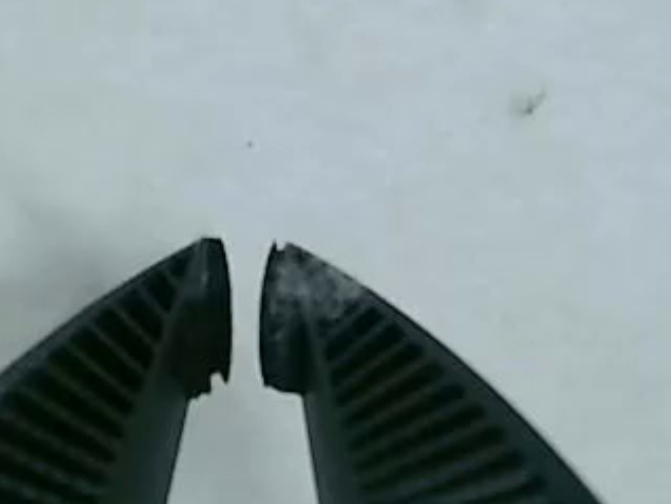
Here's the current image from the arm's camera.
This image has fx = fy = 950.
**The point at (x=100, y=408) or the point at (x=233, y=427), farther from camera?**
The point at (x=233, y=427)

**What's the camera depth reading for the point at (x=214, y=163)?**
157 millimetres

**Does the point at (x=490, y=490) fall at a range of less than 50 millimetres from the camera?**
No

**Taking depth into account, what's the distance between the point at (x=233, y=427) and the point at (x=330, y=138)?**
51 millimetres

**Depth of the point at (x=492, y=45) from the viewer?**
174 millimetres

